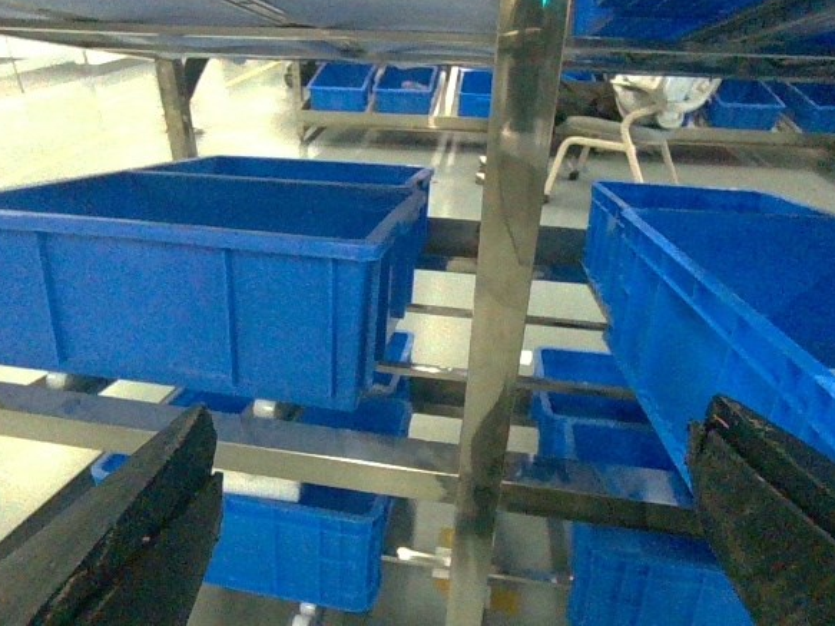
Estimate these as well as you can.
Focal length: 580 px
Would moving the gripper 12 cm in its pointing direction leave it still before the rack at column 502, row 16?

Yes.

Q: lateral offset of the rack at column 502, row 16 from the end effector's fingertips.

Right 4.4 cm.

